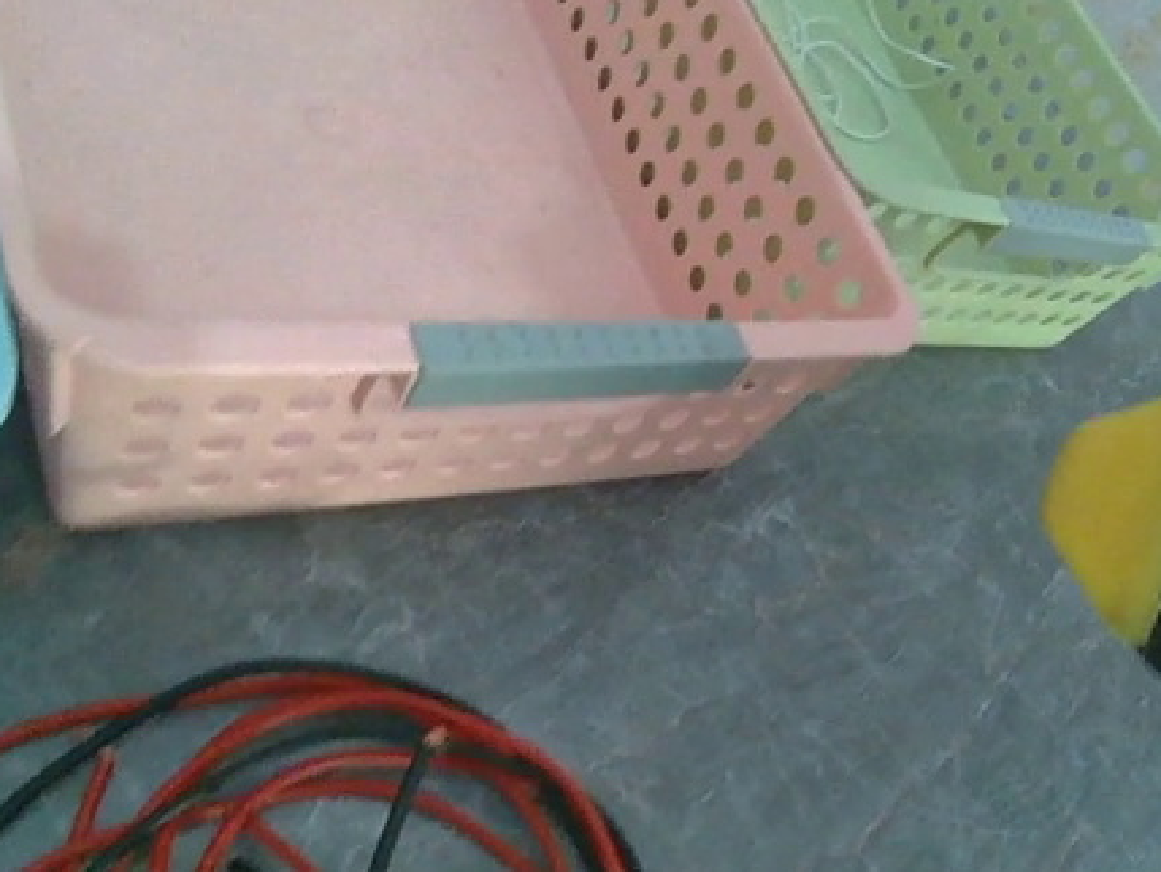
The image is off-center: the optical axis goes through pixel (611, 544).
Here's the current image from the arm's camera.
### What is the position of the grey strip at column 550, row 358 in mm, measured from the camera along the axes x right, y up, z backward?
[-12, 36, -210]

